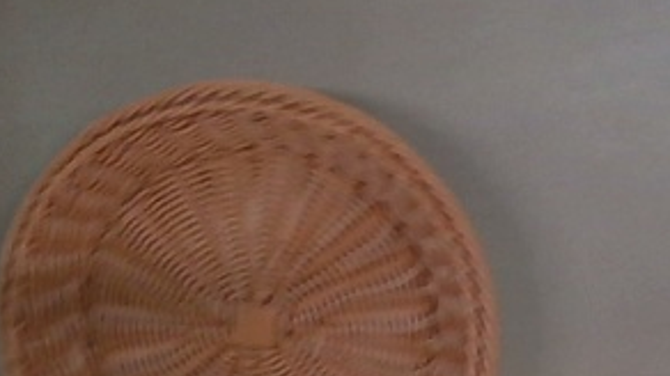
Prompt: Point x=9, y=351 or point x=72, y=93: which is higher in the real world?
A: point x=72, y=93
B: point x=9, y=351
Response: B

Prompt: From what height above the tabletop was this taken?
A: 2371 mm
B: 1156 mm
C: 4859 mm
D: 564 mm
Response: D

